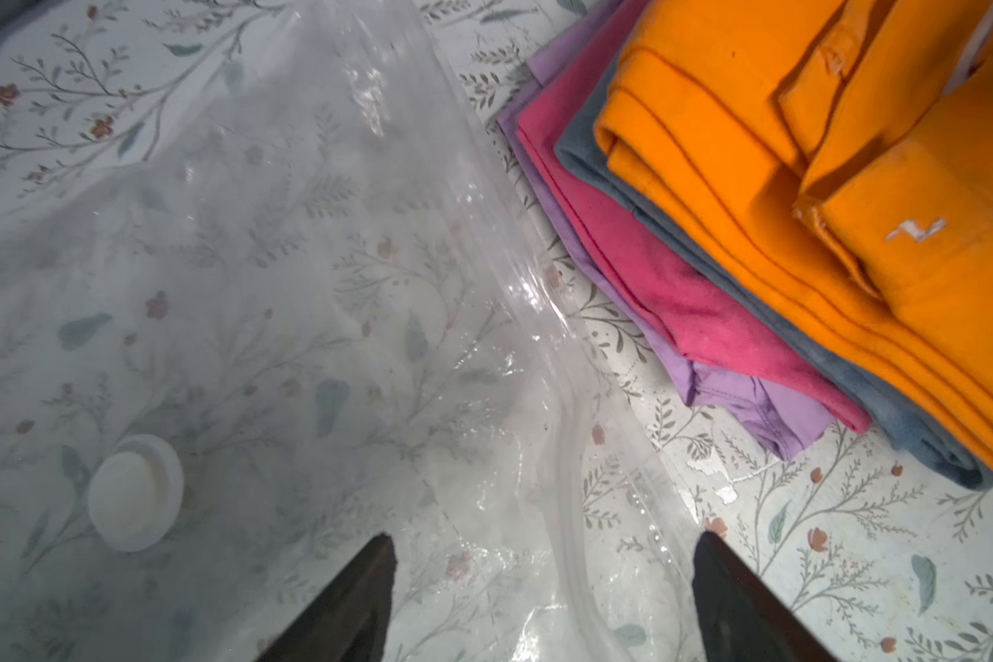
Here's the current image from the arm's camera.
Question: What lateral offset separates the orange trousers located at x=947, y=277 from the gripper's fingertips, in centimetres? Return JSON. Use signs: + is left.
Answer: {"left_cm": -14.4}

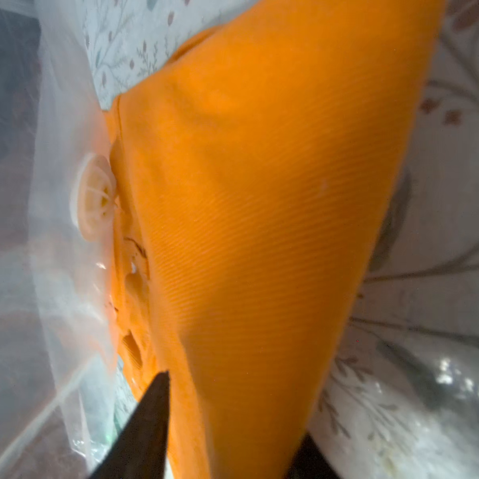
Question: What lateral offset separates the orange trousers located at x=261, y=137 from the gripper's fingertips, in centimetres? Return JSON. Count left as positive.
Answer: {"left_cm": -1.4}

